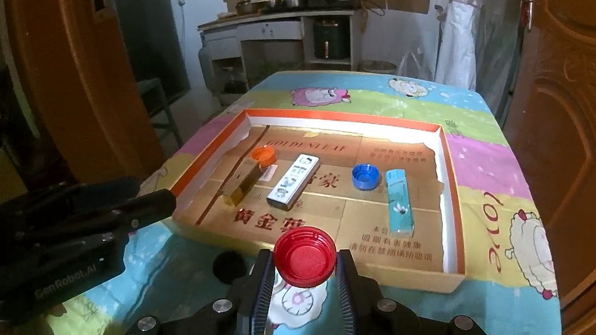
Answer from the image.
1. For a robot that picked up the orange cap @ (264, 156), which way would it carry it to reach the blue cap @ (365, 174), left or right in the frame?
right
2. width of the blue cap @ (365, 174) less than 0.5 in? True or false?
false
